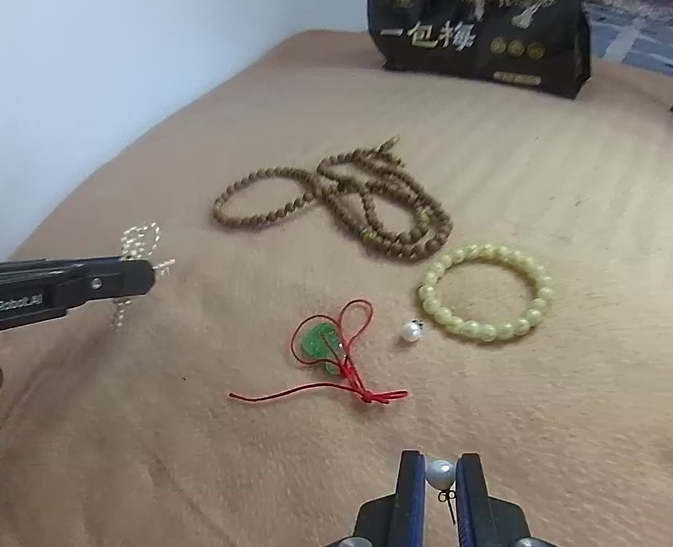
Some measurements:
Depth reading at pixel x=221, y=508, in mm? A rough figure will do. Just the number.
154
Is pixel x=508, y=516 at less than 54 millimetres from the camera? (yes/no)
no
Pixel x=366, y=62 from pixel x=636, y=58, distance, in mm? A rough figure will do. Just the number.
393
I'd like the distance from the camera to pixel x=636, y=58. Measure in mm. A rough figure will do. Just the number.
480
